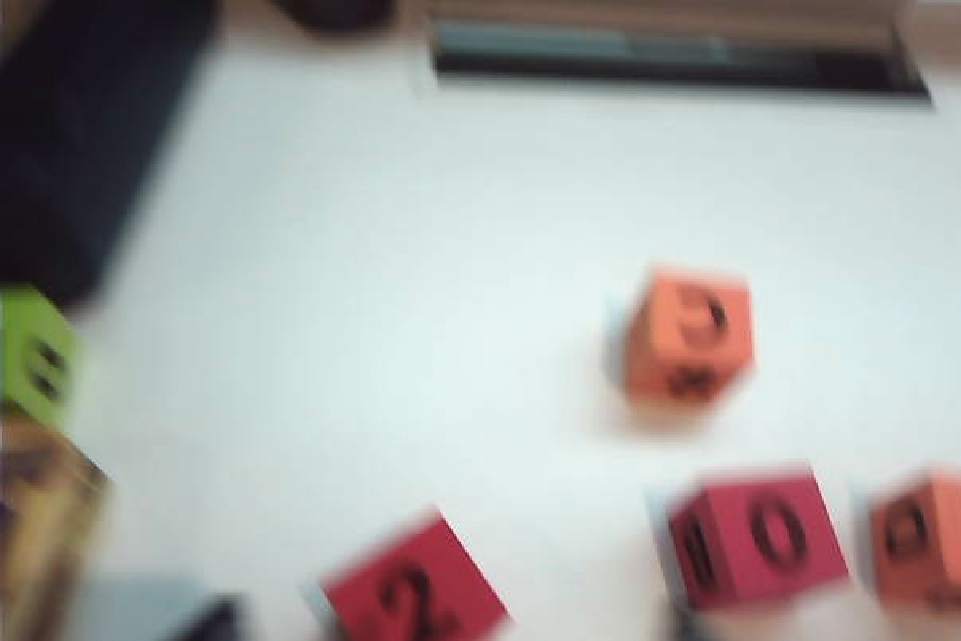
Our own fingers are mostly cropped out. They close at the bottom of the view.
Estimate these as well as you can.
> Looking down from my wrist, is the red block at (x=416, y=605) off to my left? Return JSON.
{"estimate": true}
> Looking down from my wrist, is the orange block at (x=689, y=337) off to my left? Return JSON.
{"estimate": false}
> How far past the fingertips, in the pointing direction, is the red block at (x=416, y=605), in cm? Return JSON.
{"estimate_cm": 11.8}
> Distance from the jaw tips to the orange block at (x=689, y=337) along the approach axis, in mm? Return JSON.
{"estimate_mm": 236}
